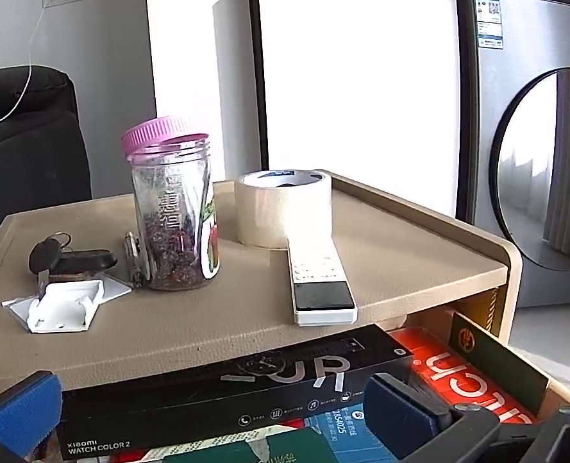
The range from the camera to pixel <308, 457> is 28.3 cm.
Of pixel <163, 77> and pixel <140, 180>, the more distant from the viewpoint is pixel <163, 77>.
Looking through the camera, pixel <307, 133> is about 105.9 cm away.
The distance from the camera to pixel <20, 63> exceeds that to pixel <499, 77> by 56.2 cm.
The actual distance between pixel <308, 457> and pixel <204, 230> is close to 16.9 cm.
